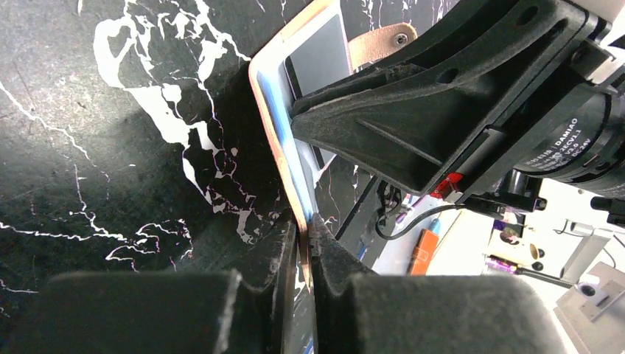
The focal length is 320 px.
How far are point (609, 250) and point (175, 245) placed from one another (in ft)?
2.920

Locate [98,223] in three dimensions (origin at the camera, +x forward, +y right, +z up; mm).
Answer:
(109, -72, -15)

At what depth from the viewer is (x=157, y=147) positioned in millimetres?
121

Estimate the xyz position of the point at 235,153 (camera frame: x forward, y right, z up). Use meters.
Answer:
(0.157, -0.035, 0.013)

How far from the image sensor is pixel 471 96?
137 millimetres

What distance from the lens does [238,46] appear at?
143 millimetres

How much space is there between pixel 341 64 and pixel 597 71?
13.8cm

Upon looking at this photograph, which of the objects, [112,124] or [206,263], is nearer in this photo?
[112,124]

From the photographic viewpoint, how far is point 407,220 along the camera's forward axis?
52.9cm

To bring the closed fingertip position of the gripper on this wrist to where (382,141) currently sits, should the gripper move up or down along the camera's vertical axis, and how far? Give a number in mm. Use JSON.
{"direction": "up", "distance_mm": 37}

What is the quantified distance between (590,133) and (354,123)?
4.42 inches

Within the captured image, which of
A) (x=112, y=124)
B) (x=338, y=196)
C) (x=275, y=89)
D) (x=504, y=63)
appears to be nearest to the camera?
(x=112, y=124)

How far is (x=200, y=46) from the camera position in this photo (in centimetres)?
12.6

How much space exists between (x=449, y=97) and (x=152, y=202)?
0.133 meters

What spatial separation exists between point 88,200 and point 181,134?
0.136 ft

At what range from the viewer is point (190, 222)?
0.469 feet

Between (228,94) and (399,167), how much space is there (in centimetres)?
9.6

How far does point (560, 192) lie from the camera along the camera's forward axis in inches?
12.93

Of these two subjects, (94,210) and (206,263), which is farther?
(206,263)

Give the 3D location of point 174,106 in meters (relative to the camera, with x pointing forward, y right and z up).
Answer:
(0.123, -0.051, 0.029)

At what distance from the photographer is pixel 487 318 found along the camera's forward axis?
31 millimetres

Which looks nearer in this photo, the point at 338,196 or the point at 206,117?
the point at 206,117

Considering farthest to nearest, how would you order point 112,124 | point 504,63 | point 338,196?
point 338,196, point 504,63, point 112,124

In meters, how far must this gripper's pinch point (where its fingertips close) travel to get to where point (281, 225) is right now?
0.028

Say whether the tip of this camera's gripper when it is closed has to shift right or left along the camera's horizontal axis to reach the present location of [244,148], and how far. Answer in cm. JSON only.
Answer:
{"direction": "left", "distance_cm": 2.9}

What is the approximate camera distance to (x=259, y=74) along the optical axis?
144 mm

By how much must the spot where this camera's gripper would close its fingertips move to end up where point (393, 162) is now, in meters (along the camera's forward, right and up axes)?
(0.022, 0.049, 0.027)
